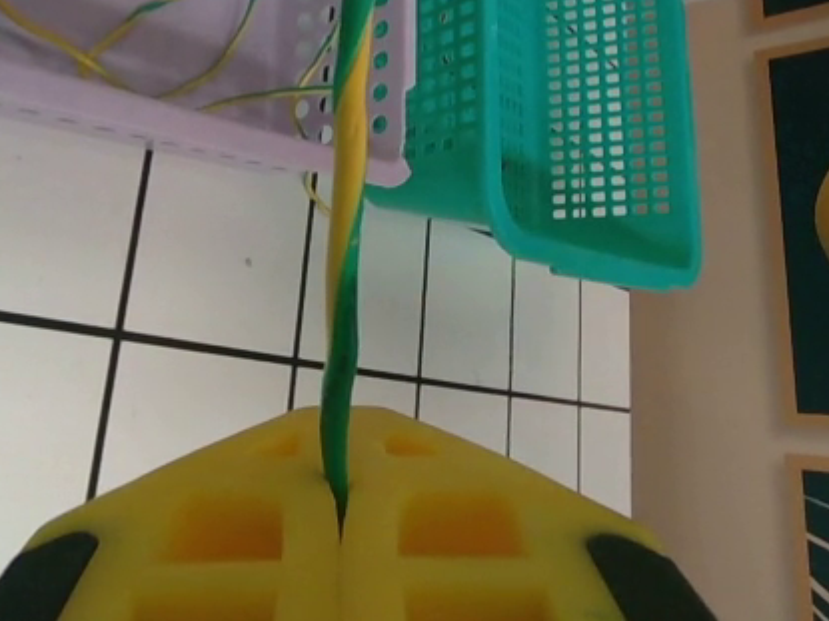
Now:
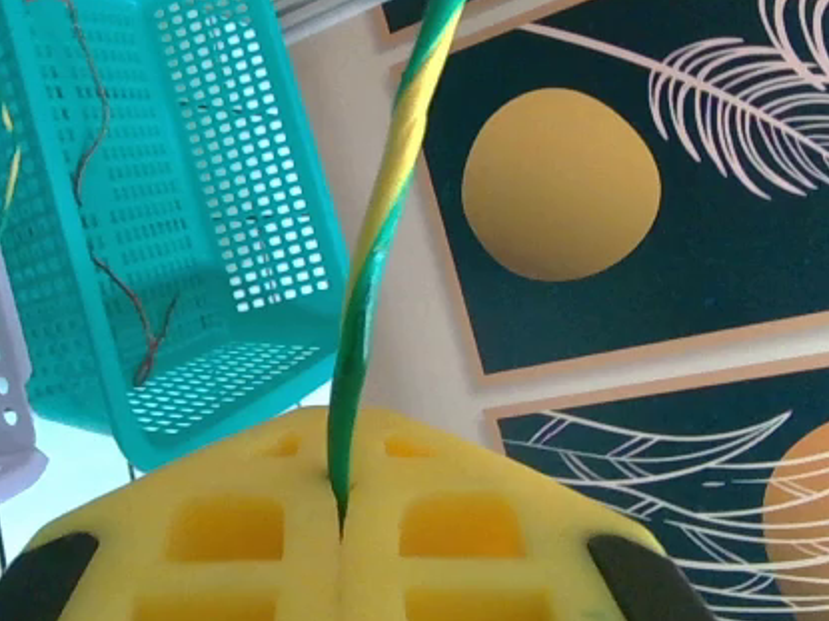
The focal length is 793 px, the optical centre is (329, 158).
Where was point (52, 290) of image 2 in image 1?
[436, 44]
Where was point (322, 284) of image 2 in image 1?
[661, 208]
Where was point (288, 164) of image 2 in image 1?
[653, 73]
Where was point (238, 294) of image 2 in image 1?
[558, 199]
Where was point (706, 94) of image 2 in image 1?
out of view
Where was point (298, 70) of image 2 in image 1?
hidden
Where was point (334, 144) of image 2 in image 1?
hidden
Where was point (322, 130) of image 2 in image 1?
hidden
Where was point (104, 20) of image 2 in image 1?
out of view
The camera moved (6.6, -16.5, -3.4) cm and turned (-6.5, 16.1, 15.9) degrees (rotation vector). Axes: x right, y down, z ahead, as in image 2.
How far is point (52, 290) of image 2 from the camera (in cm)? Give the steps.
Match in image 1: (436, 44)
Lens distortion: small
Without the rotation = (436, 44) rotated by (6.5, -16.1, -15.9) degrees = (165, -45)
Parallax in y = -45 − 290 = -335 px
Pixels from centre = -45 − 158 = -203 px
Depth = (focal length × move down − pixels from centre × move ahead) / parallax = (793 × (-16.5) − (-203) × (-3.4)) / (-335) = (-13084.5 − 690.2) / (-335) = -13774.7 / (-335) = 41.1 cm
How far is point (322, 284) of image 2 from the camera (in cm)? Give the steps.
Match in image 1: (661, 208)
Lens distortion: small
Without the rotation = (661, 208) rotated by (6.5, -16.1, -15.9) degrees = (413, 61)
Parallax in y = 61 − 284 = -223 px
Pixels from centre = 61 − 158 = -97 px
Depth = (focal length × move down − pixels from centre × move ahead) / parallax = (793 × (-16.5) − (-97) × (-3.4)) / (-223) = (-13084.5 − 329.8) / (-223) = -13414.3 / (-223) = 60.2 cm
